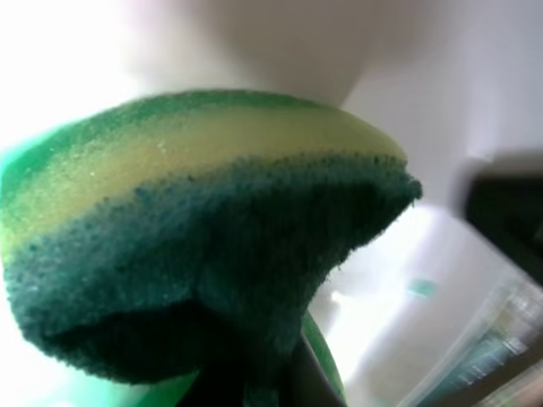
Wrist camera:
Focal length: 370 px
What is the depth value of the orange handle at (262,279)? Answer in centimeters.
can't see any orange handle
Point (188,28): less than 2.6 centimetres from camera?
nope
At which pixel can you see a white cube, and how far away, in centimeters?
not in the image
